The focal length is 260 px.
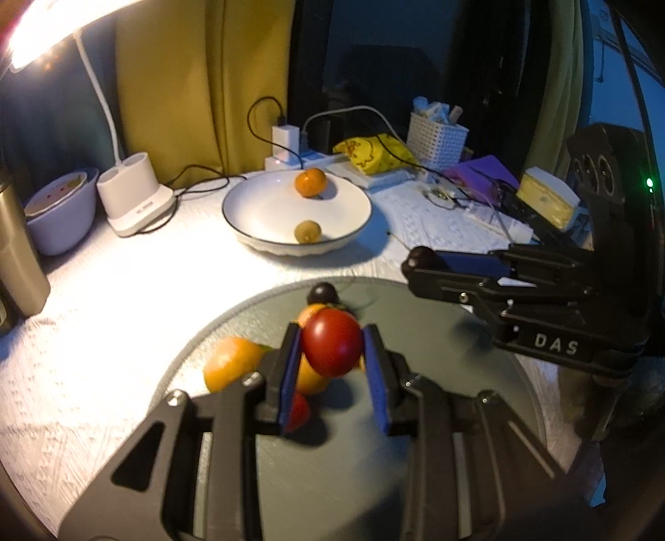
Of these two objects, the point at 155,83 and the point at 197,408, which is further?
the point at 155,83

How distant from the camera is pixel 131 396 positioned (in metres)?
0.128

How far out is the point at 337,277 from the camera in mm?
242

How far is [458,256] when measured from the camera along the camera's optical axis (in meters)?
0.159

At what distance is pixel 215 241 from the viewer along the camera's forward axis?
267 mm

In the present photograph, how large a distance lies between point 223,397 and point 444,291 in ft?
0.387

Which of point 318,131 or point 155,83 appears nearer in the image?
point 155,83

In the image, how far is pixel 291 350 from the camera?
99 mm

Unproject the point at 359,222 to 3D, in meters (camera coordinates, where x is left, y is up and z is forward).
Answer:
(-0.033, 0.054, 0.289)

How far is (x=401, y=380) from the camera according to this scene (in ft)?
0.263

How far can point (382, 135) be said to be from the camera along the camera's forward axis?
430 millimetres

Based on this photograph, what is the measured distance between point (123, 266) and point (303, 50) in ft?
1.472

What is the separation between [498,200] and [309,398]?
42.6cm

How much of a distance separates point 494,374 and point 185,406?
224mm

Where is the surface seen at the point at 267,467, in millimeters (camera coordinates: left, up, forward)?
(38, -120, 116)

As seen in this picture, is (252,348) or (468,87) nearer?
(252,348)

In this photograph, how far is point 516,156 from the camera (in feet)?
2.324

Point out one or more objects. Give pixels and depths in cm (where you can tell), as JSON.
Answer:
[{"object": "grey round mat", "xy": [436, 375]}, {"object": "red cherry tomato", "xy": [331, 343], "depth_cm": 10.7}]
